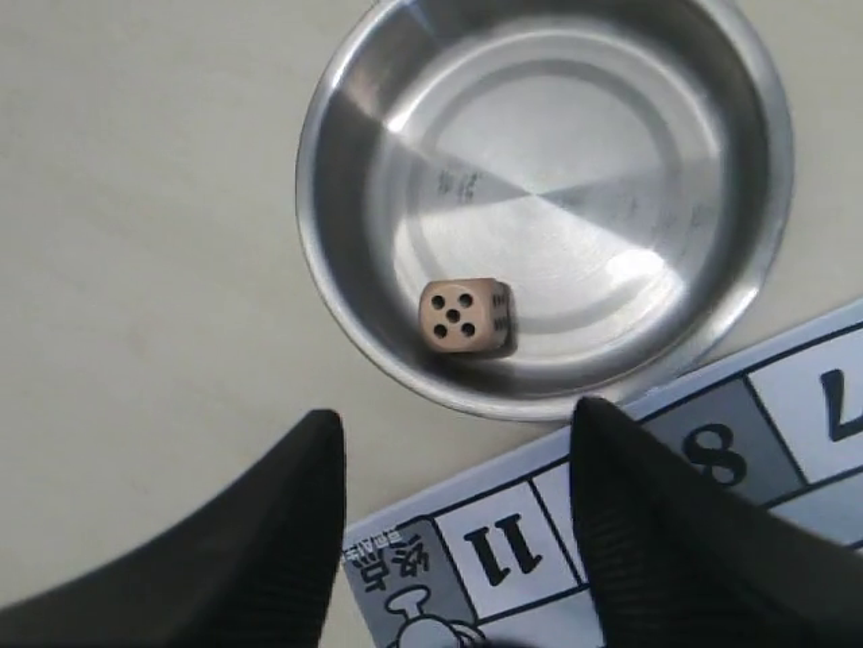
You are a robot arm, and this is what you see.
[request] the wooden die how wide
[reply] Approx. 38 mm
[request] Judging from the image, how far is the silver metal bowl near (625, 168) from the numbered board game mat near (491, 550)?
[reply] Approx. 166 mm
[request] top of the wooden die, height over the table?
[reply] Approx. 32 mm
